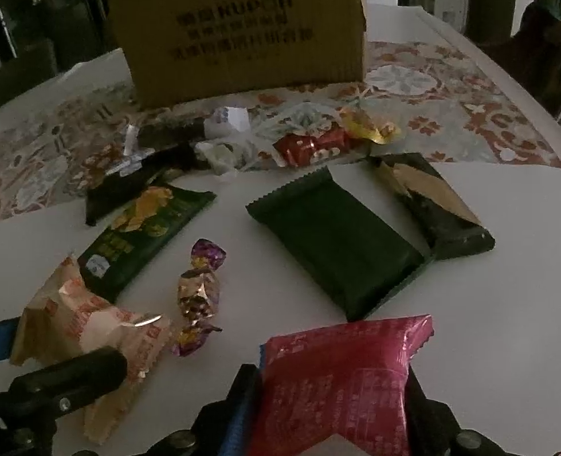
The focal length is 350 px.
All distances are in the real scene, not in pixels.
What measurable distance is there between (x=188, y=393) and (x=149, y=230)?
9.8cm

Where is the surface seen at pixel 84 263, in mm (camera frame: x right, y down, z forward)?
(-119, 17, 190)

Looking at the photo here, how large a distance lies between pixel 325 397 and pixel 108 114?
411mm

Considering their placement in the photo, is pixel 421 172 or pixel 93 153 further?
pixel 93 153

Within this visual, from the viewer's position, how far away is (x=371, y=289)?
0.481 ft

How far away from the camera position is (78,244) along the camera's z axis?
0.219m

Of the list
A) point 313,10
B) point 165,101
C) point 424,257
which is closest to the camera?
point 424,257

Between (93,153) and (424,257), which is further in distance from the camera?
(93,153)

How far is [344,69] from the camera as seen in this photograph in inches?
12.15

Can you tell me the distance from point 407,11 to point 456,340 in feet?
2.147

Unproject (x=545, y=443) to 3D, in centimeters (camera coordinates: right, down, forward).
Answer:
(10.4, 8.3, 9.1)

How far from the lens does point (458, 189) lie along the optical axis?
197mm

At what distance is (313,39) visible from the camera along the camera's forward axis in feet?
0.944

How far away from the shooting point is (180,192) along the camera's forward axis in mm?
220

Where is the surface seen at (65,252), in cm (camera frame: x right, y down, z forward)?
(-15.3, 1.2, 21.7)

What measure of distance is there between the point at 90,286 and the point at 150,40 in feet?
0.782

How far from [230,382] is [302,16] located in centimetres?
28.6

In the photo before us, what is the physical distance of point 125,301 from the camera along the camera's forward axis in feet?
0.578

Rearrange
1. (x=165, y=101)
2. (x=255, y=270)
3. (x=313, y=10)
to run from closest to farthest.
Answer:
(x=255, y=270)
(x=313, y=10)
(x=165, y=101)

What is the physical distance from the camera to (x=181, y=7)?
0.265 metres

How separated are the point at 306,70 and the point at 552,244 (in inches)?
10.08

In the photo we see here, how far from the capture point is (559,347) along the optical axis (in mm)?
117

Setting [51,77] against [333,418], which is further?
[51,77]
